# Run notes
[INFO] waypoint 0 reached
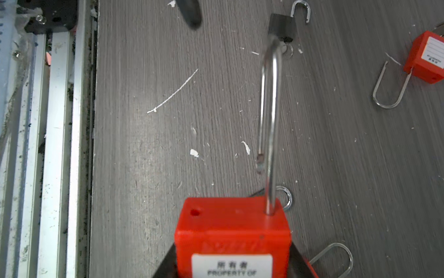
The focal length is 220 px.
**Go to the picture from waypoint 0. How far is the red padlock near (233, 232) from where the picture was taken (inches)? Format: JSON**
{"value_in": 2.9}

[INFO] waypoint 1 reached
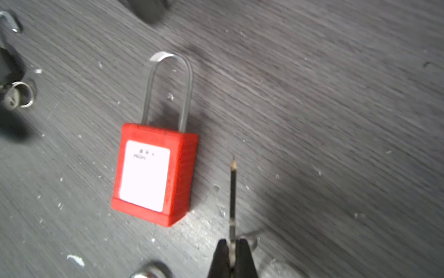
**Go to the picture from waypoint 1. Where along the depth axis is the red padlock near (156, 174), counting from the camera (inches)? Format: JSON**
{"value_in": 4.7}

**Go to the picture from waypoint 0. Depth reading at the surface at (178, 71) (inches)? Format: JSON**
{"value_in": 10.9}

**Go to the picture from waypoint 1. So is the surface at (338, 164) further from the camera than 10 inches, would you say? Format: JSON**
{"value": false}

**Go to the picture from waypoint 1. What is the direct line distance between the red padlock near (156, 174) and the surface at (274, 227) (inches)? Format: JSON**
{"value_in": 2.6}

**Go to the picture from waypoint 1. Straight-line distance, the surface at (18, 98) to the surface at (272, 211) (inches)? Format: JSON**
{"value_in": 8.0}

